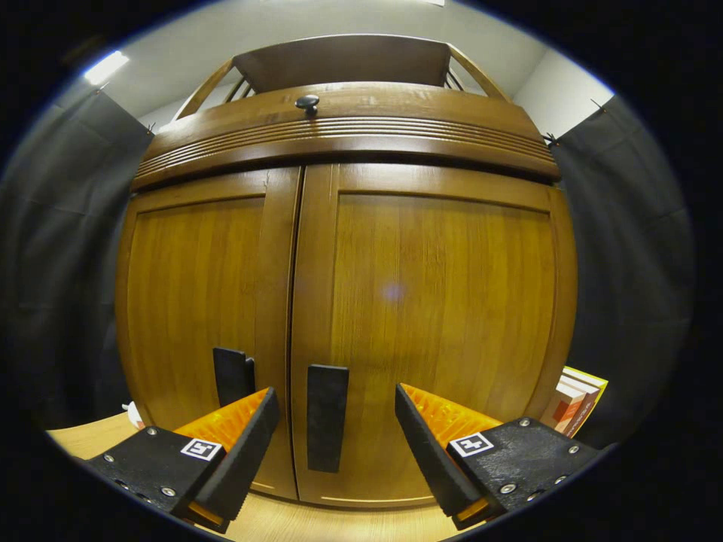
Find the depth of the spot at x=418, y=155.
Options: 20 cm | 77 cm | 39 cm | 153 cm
20 cm
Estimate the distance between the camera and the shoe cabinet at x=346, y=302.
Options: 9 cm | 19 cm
19 cm
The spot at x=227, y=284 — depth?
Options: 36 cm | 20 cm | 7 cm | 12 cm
20 cm
